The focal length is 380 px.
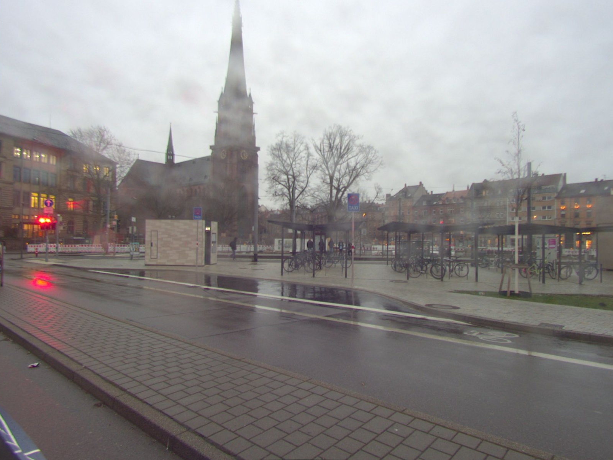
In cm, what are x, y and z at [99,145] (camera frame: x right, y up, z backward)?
(-3609, 1442, -6647)

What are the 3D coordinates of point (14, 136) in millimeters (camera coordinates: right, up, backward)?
(-53973, 16816, -70274)

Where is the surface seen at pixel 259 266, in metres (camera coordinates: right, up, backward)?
(-3.05, -2.32, -24.79)

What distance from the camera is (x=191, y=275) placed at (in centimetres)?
2330

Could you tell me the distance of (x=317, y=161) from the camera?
70.1m

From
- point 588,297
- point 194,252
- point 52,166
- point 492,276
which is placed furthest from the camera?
point 52,166

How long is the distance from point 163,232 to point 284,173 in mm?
46221

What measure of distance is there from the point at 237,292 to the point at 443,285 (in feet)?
28.2

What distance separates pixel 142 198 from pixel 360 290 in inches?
2439

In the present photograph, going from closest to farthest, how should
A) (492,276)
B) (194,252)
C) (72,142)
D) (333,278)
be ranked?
(333,278) → (492,276) → (194,252) → (72,142)

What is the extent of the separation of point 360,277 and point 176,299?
11.6m

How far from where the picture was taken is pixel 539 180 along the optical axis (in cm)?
1257

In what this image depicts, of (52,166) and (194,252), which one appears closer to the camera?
(194,252)

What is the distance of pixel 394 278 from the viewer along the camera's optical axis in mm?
18230

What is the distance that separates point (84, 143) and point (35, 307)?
66.5 meters

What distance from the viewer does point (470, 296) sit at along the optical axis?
1181 cm

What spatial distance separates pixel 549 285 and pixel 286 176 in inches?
2233

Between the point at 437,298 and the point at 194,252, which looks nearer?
the point at 437,298

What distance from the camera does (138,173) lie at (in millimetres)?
66081

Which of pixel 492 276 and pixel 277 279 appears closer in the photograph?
pixel 277 279

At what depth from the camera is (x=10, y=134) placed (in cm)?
7045

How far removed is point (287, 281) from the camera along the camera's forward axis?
15.4 metres

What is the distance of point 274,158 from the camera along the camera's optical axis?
2559 inches
